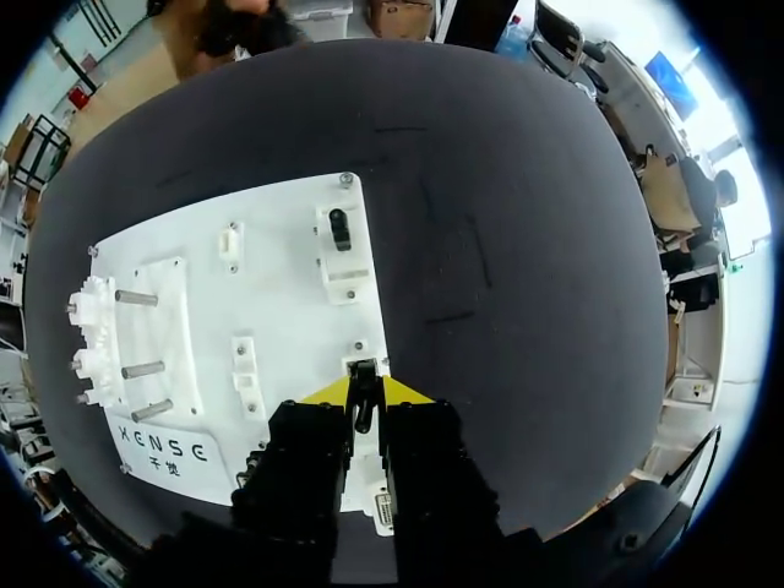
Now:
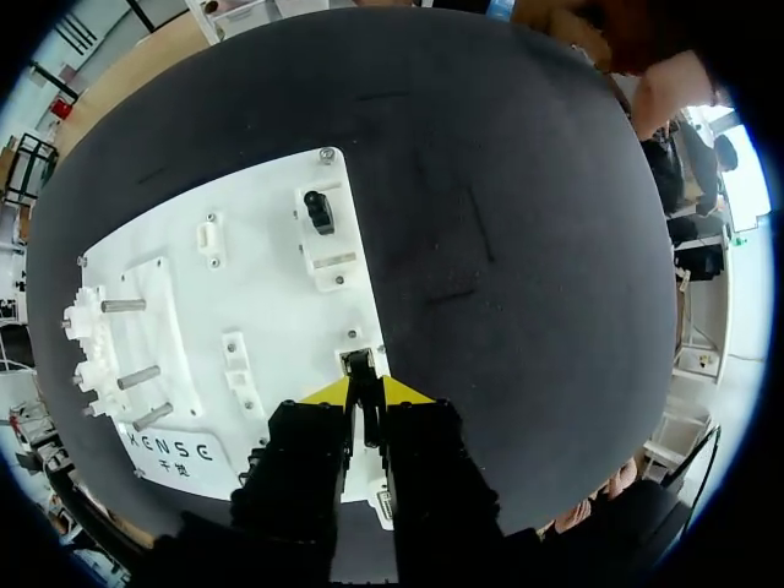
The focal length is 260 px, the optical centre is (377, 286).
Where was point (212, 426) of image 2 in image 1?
[211, 427]
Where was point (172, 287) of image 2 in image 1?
[186, 287]
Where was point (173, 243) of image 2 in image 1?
[191, 245]
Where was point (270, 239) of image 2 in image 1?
[288, 252]
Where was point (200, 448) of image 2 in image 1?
[195, 448]
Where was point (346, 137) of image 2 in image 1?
[363, 165]
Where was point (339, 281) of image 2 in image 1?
[351, 295]
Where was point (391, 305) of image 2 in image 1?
[396, 321]
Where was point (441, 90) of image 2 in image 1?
[451, 126]
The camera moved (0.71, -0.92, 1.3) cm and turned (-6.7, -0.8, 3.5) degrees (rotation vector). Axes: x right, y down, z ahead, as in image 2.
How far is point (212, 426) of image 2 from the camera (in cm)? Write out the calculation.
Match in image 1: (211, 427)
Lens distortion: too large to triangulate
Estimated depth ≈ 14.2 cm
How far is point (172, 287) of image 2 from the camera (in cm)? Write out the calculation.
Match in image 1: (186, 287)
Lens distortion: too large to triangulate
Estimated depth ≈ 14.2 cm
